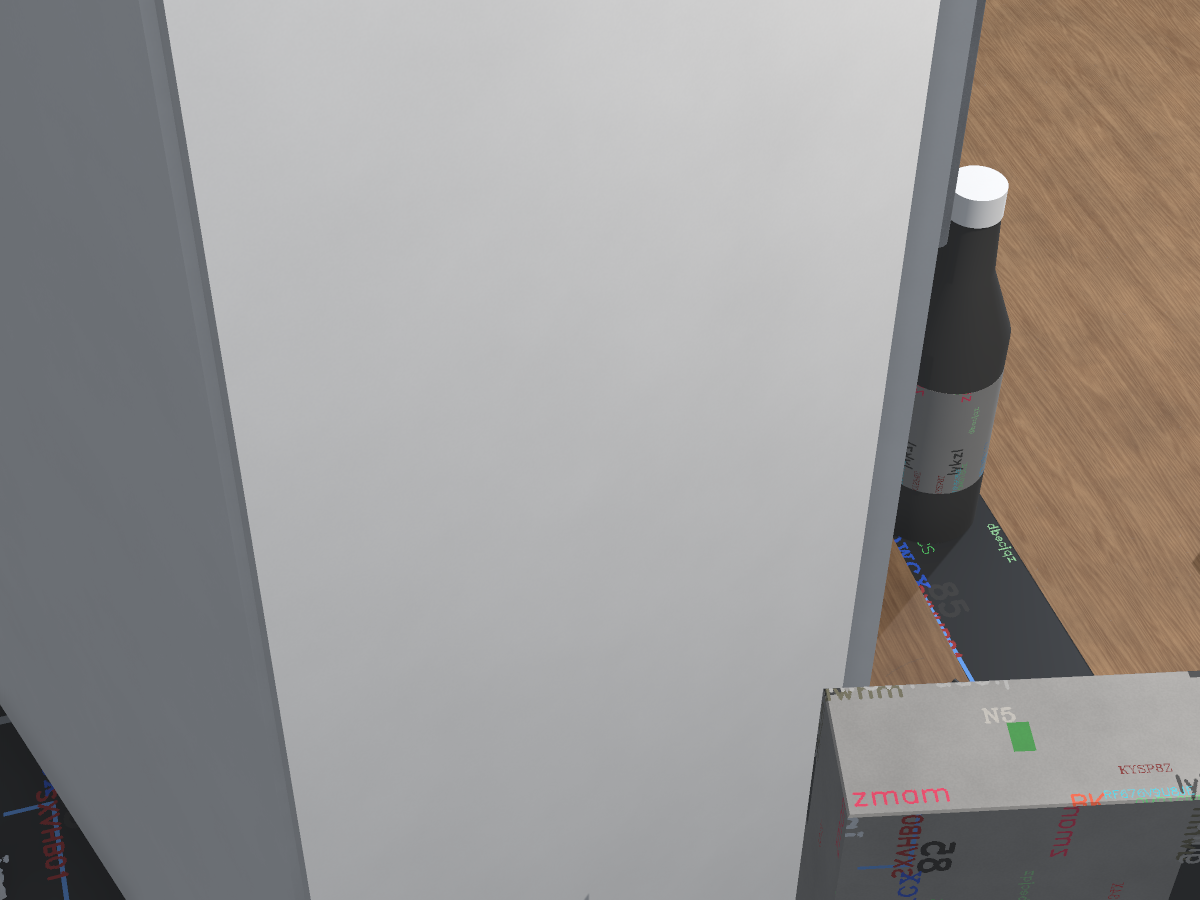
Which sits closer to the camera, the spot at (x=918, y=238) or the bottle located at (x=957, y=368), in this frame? That's the spot at (x=918, y=238).
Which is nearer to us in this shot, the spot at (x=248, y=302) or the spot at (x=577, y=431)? The spot at (x=248, y=302).
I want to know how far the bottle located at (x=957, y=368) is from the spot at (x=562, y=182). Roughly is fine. About 0.56 m.
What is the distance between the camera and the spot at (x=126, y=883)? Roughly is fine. I'd say 0.95 m.
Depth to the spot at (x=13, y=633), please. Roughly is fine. Estimated at 0.92 m.
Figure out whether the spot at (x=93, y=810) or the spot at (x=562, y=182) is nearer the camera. The spot at (x=562, y=182) is nearer.
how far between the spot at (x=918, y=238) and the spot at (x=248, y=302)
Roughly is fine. 0.25 m
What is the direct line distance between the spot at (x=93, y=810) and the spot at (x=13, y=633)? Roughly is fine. Best guess: 0.09 m.
